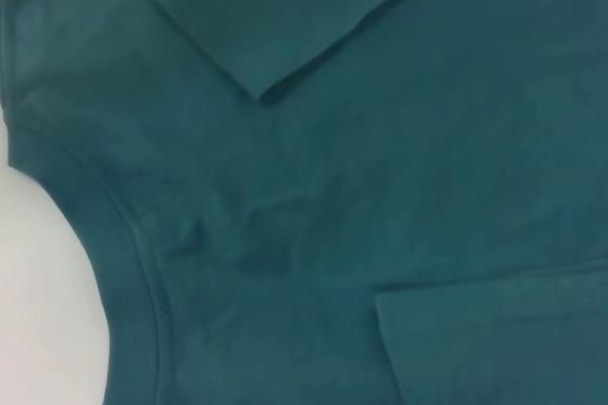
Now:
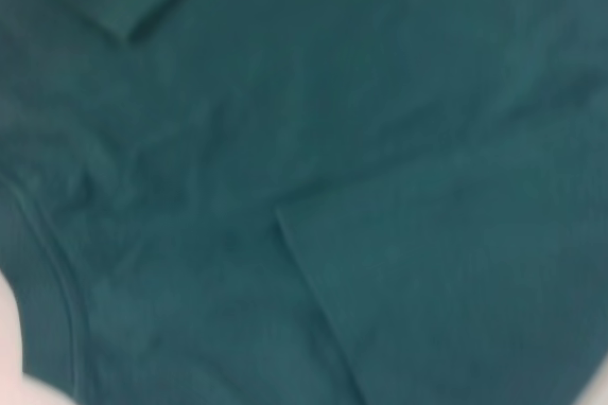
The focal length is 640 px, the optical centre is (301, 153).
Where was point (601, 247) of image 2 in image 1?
out of view
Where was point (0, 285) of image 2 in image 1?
[98, 315]
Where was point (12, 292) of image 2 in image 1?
[108, 324]
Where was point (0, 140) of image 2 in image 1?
[126, 174]
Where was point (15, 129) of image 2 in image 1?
[141, 167]
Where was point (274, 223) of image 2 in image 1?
[372, 310]
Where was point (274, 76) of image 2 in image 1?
[393, 163]
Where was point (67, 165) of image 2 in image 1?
[183, 211]
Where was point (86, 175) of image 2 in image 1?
[199, 224]
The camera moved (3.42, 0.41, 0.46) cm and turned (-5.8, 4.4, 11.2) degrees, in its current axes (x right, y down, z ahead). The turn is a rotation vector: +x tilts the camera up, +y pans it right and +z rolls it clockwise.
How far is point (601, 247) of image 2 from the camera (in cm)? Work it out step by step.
In image 1: out of view, so can't triangulate
Estimated depth: about 30.5 cm
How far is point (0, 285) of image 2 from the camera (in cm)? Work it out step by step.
In image 1: (98, 315)
Lens distortion: small
Corrected for the turn = (98, 315) rotated by (5.8, -4.4, -11.2) degrees = (78, 292)
Disparity in x = 78 - 0 = 78 px
Pixels from centre = 78 - 301 = -223 px
Depth = (focal length * move right - pixels from centre * move ahead) / disparity = (640 * 3.42 - (-223) * 0.46) / 78 = (2188.8 - (-102.58)) / 78 = 2291.38 / 78 = 29.4 cm
